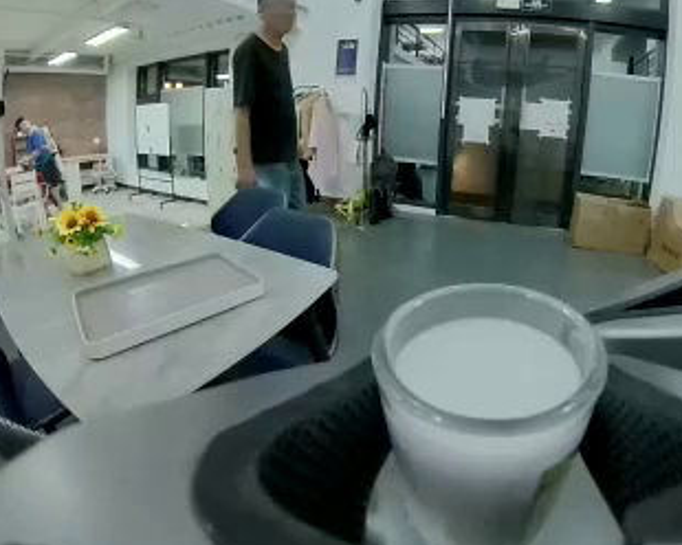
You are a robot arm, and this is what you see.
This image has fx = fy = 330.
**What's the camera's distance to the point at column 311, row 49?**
3.92 metres

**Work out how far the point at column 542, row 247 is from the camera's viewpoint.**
2.92 metres

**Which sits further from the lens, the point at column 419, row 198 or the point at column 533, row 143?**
The point at column 419, row 198

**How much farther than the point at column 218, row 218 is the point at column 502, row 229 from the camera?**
1.84 metres

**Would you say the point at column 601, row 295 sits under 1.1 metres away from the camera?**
No

